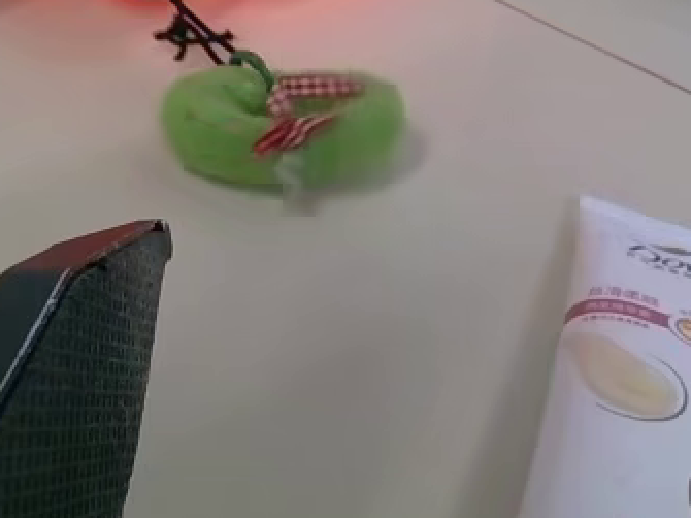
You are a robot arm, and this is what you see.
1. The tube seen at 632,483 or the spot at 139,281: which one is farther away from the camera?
The tube seen at 632,483 is the farther one.
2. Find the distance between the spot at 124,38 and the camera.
Roughly 304mm from the viewpoint.
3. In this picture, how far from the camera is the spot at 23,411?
Its depth is about 66mm.
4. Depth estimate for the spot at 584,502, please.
Somewhere near 171mm.
